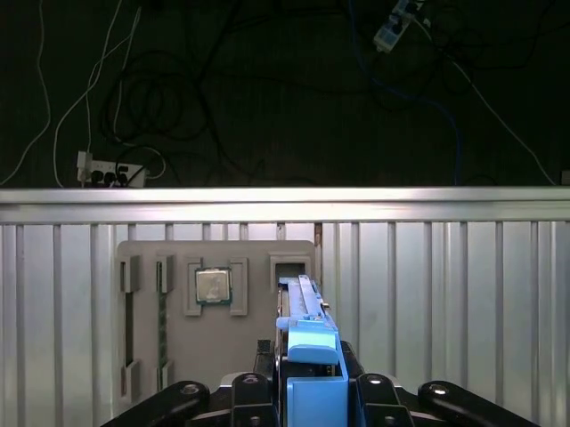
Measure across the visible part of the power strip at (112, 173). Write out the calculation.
Real span: about 22.6 cm
Edges: (76, 165), (145, 181)
Span in pixels = sqrt((145 - 76)^2 + (181 - 165)^2) = 71 px
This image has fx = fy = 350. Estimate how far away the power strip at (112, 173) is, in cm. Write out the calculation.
Distance = focal length * real span / span in pixels = 350 * 22.6 / 71 = 111.4 cm
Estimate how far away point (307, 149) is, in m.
1.216
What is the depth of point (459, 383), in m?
0.384
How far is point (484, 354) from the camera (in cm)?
38.5
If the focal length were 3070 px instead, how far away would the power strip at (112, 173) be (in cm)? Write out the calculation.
Distance = focal length * real span / span in pixels = 3070 * 22.6 / 71 = 977.2 cm
